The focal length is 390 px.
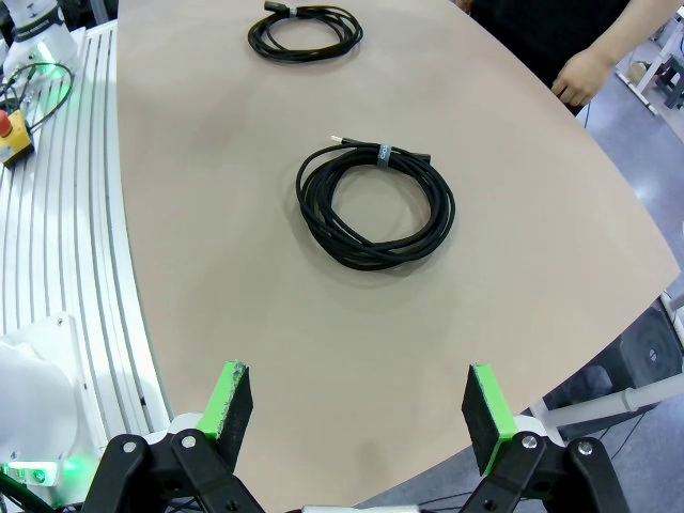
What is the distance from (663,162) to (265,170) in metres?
2.782

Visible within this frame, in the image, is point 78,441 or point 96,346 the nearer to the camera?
point 78,441

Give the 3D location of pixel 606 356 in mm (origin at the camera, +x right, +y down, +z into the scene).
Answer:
(700, 244, 838)

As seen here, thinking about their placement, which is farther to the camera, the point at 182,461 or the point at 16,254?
the point at 16,254

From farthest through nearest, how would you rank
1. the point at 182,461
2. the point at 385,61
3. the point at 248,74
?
1. the point at 385,61
2. the point at 248,74
3. the point at 182,461

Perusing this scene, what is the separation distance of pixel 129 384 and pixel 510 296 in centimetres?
43.0

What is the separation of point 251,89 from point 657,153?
2788 mm

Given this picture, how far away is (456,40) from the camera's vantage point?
0.525 metres

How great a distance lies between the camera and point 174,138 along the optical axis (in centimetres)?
38.0

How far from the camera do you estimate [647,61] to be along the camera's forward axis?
2.315 metres

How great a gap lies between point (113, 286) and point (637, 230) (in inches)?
27.02

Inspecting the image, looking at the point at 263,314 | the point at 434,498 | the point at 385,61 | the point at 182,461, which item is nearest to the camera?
the point at 182,461

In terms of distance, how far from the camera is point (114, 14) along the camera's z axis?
1.570m

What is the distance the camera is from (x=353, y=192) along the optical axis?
0.366m

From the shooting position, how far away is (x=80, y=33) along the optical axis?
2.292 feet

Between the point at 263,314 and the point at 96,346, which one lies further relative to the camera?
the point at 96,346

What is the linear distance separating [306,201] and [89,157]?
462 mm

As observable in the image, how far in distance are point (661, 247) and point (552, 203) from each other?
0.626 ft

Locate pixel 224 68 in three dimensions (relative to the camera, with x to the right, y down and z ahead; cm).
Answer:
(-15.3, -25.3, 43.9)

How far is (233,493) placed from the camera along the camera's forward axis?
0.069 m

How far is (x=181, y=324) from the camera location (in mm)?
294

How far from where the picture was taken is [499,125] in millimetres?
437

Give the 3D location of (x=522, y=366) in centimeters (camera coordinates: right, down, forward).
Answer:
(15.6, 8.8, 30.5)
